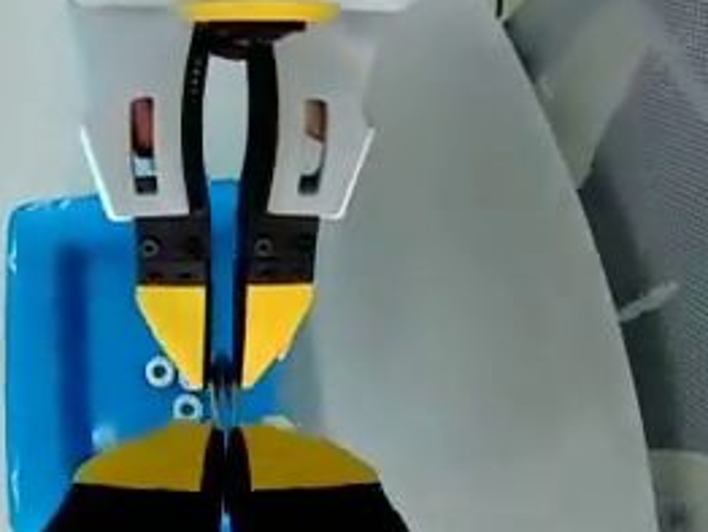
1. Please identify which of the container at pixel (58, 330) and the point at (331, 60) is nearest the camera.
The point at (331, 60)
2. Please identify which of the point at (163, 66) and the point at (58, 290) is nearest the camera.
The point at (163, 66)
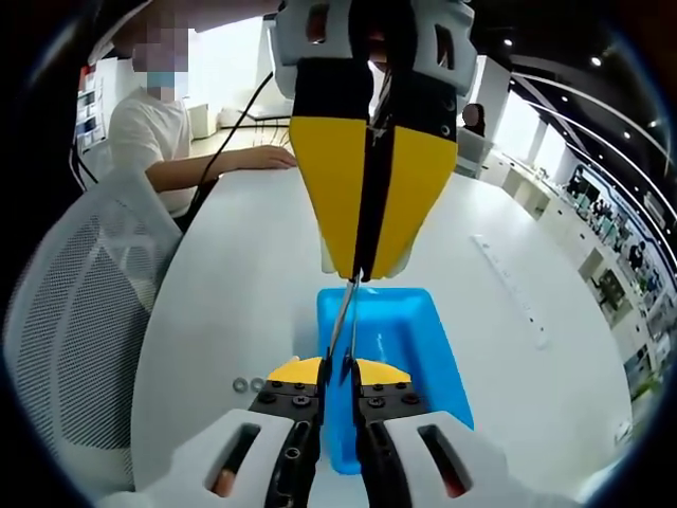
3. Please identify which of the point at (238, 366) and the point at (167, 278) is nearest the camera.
The point at (238, 366)
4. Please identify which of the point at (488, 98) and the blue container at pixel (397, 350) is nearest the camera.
The blue container at pixel (397, 350)
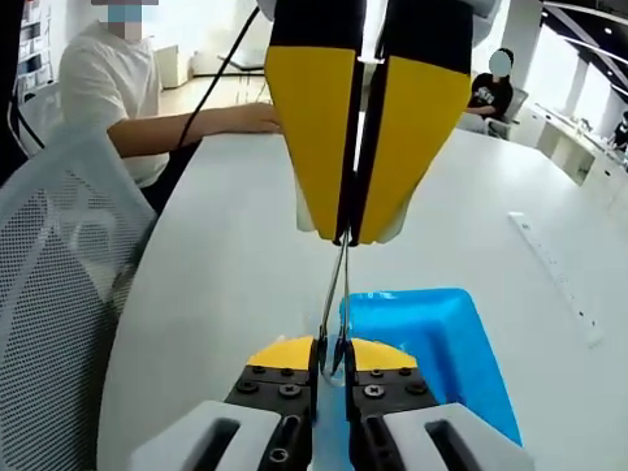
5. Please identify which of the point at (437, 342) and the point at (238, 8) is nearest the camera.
The point at (437, 342)
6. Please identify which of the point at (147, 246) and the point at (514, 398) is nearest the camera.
The point at (514, 398)
